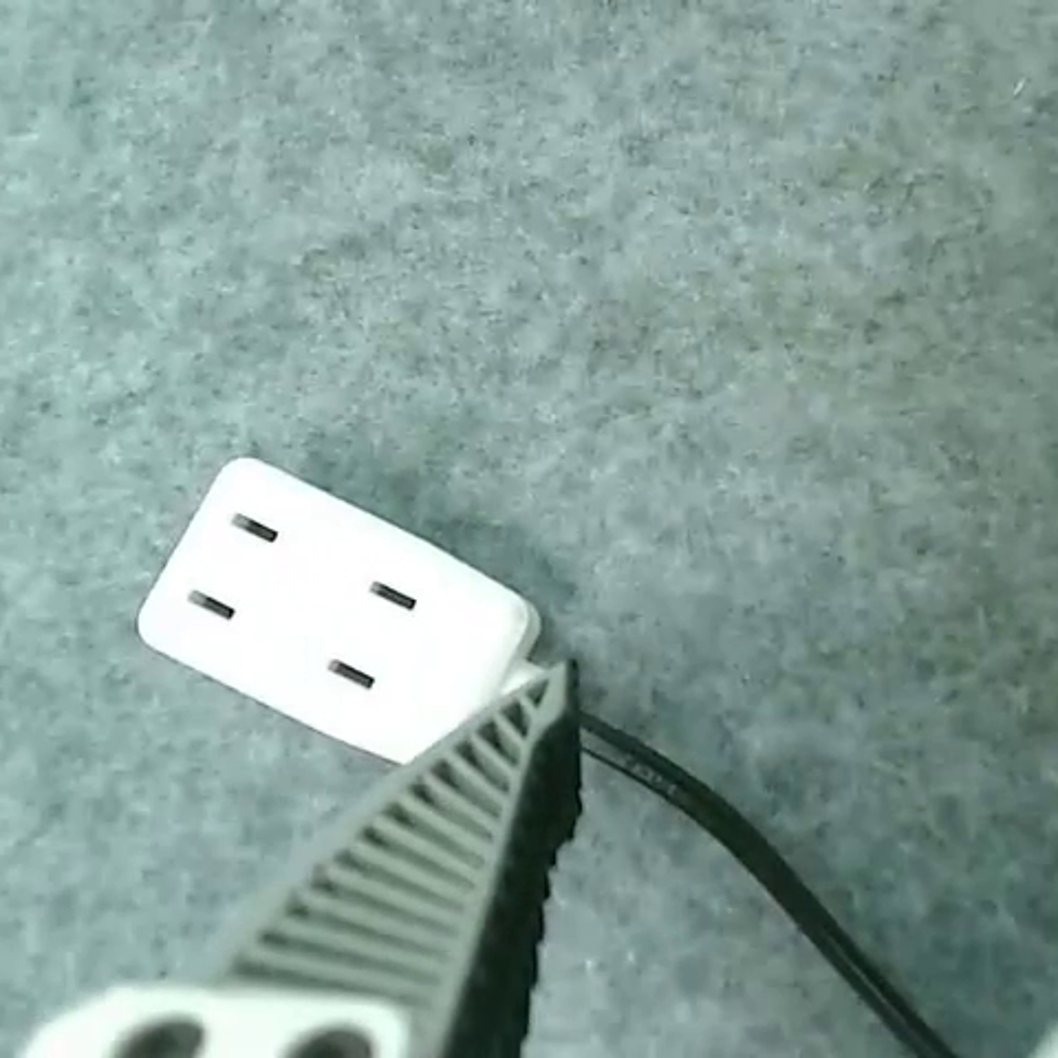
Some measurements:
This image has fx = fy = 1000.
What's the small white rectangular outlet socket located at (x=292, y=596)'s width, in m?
0.024 m
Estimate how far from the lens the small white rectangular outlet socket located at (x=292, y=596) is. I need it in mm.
113 mm
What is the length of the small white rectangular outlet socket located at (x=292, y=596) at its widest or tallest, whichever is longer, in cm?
4.0 cm
